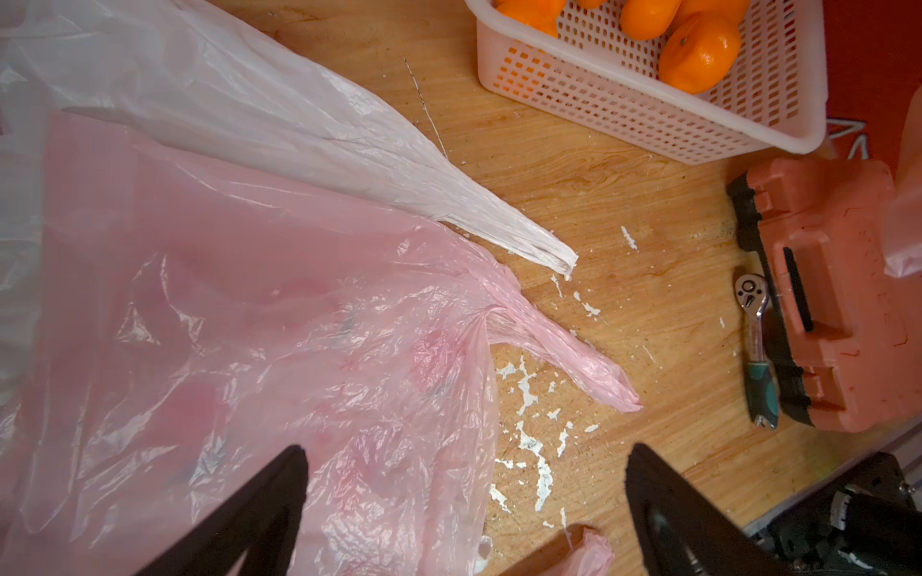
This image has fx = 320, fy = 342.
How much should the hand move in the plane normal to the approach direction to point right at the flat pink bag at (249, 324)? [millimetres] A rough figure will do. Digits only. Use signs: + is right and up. (-142, -32)
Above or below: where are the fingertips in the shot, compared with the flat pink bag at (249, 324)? below
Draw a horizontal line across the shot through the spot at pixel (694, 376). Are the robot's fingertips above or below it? below
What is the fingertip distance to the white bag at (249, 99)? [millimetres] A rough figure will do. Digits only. 244
